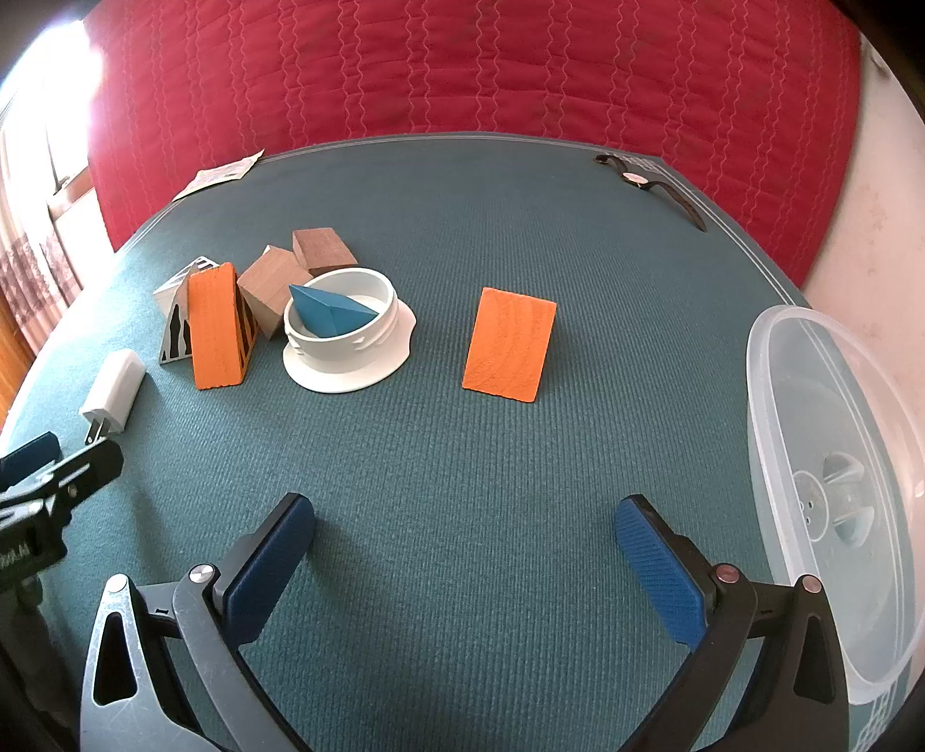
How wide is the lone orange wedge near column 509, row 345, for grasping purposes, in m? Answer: 0.030 meters
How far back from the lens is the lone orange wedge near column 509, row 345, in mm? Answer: It's about 136 millimeters away.
